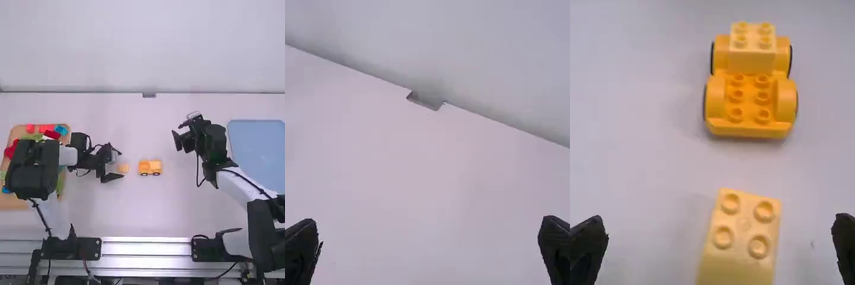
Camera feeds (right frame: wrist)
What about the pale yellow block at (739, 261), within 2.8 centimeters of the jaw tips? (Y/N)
Y
